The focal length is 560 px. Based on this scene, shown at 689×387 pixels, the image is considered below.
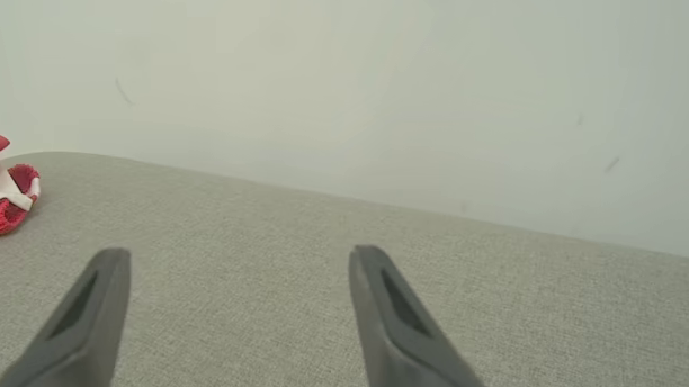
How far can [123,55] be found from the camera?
67.6 cm

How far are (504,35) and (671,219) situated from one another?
0.699 ft

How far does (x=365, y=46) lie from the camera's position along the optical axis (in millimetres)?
556

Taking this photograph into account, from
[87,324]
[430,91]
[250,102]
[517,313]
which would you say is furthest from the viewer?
[250,102]

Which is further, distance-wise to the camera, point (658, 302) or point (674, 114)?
point (674, 114)

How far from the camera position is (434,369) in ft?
0.272

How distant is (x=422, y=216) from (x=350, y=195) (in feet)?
0.689

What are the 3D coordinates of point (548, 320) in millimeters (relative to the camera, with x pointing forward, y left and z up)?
(302, -104, -66)

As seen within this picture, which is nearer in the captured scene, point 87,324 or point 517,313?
point 87,324

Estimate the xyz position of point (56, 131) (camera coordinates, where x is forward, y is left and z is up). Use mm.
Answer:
(778, 431, 95)

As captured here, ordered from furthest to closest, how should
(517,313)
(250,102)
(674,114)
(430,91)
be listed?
(250,102) → (430,91) → (674,114) → (517,313)

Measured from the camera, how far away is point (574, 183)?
534mm

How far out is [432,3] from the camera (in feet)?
1.696

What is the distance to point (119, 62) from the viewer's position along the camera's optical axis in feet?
2.236

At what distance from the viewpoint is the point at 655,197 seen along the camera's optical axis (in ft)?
1.684

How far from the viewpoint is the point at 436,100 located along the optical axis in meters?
0.552

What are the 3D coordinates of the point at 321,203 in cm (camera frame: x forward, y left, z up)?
(43.5, 1.9, -0.8)

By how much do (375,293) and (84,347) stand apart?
4.8cm

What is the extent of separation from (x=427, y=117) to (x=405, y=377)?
1.618ft

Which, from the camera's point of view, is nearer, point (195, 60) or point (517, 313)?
point (517, 313)

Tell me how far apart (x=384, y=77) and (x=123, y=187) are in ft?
0.899

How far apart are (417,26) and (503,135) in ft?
0.424

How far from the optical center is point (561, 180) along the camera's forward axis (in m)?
0.538
